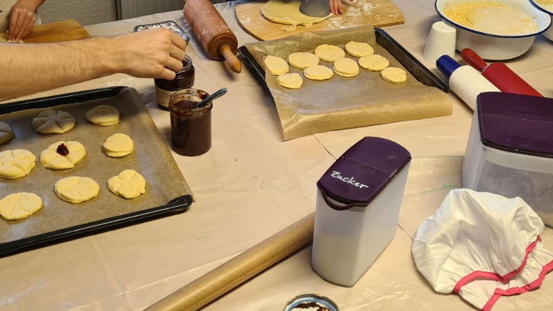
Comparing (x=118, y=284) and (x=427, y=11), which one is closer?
(x=118, y=284)

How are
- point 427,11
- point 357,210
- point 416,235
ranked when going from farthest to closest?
point 427,11
point 416,235
point 357,210

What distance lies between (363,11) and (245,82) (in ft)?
1.84

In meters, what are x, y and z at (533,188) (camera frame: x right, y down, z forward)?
(0.49, 0.06, 1.20)

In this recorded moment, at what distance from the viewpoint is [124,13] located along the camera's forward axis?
3.26 metres

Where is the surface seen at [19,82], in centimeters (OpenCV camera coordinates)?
(-54, -15, 132)

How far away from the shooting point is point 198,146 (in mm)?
1374

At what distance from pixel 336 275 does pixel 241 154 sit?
414mm

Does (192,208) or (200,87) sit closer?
(192,208)

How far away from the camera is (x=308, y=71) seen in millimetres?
1663

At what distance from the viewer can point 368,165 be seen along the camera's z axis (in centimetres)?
104

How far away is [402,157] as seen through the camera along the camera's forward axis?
1.07 meters

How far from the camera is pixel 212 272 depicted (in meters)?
1.05

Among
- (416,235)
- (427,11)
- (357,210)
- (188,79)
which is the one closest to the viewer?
(357,210)

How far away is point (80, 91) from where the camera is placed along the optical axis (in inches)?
59.2

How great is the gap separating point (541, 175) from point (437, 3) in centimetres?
85

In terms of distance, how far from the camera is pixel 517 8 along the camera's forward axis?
1.94 m

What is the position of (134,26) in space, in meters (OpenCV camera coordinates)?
(-0.42, -0.38, 1.86)

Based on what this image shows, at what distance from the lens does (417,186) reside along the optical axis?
1352mm

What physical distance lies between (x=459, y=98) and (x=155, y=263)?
927 millimetres

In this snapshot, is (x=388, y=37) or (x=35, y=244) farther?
(x=388, y=37)

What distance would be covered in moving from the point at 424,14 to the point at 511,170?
99cm

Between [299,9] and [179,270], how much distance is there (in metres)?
1.13
